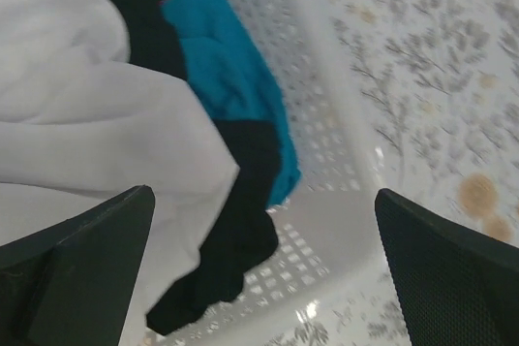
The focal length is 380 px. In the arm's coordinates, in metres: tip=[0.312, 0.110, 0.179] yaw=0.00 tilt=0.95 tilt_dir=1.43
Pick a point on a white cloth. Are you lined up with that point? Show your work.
White cloth: at (69, 126)
Spot straight below the gripper: (234, 188)
Gap right in the picture: about -0.085 m
Gap up in the picture: about 0.032 m
Picture right, in the arm's axes = (cos(yaw), sin(yaw)) = (cos(0.00), sin(0.00)) = (1.000, 0.000)
Picture up, in the arm's axes = (-sin(yaw), cos(yaw)) = (0.000, 1.000)
Move = gap right * picture right + gap up * picture up = -0.085 * (1.000, 0.000) + 0.032 * (0.000, 1.000) = (-0.085, 0.032) m
Goal = tip + move = (0.312, 0.110) + (-0.085, 0.032) = (0.227, 0.142) m
Length of the move = sqrt((-0.085)^2 + 0.032^2) = 0.091 m
Lined up (within 0.02 m)? 0.091 >= 0.02, so no
